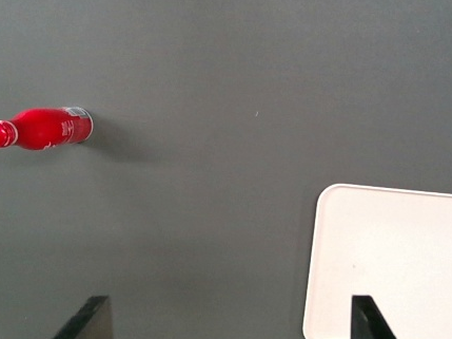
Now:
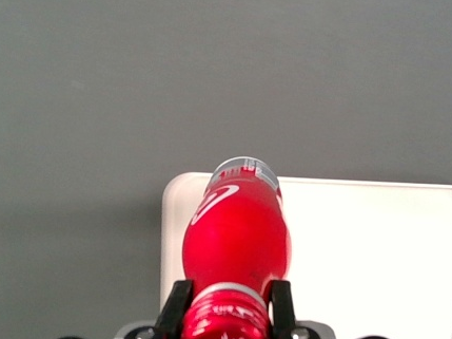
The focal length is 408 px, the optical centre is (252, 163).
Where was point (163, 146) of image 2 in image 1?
[316, 162]
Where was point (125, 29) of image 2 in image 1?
[296, 75]
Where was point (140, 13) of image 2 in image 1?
[307, 64]
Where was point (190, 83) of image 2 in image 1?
[339, 116]
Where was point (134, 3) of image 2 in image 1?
[303, 58]
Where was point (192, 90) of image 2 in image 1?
[341, 121]
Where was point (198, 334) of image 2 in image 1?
moved
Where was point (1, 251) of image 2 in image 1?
[190, 236]
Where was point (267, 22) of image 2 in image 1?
[400, 71]
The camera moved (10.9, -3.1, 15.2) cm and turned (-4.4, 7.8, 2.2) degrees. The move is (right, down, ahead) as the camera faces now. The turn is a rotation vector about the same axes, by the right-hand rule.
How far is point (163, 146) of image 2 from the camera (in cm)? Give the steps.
Match in image 1: (316, 162)
Lens distortion: small
Without the rotation = (316, 162) rotated by (4.4, -7.8, -2.2) degrees = (259, 129)
Parallax in x = 259 - 163 = 96 px
Pixels from centre = 259 - 252 = 7 px
Depth = (focal length * move right - pixels from centre * move ahead) / parallax = (408 * 10.9 - 7 * 15.2) / 96 = (4447.2 - 106.4) / 96 = 4340.8 / 96 = 45.2 cm
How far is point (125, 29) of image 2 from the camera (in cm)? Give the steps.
Match in image 1: (296, 75)
Lens distortion: small
Without the rotation = (296, 75) rotated by (4.4, -7.8, -2.2) degrees = (237, 41)
Parallax in x = 237 - 125 = 112 px
Pixels from centre = 237 - 252 = -15 px
Depth = (focal length * move right - pixels from centre * move ahead) / parallax = (408 * 10.9 - (-15) * 15.2) / 112 = (4447.2 - (-228)) / 112 = 4675.2 / 112 = 41.7 cm
